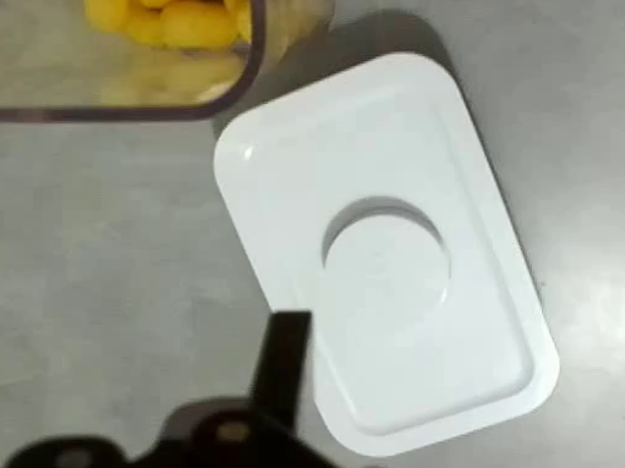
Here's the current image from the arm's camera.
object width the round button:
5.3 centimeters
lens-to-round button distance:
38.4 centimeters
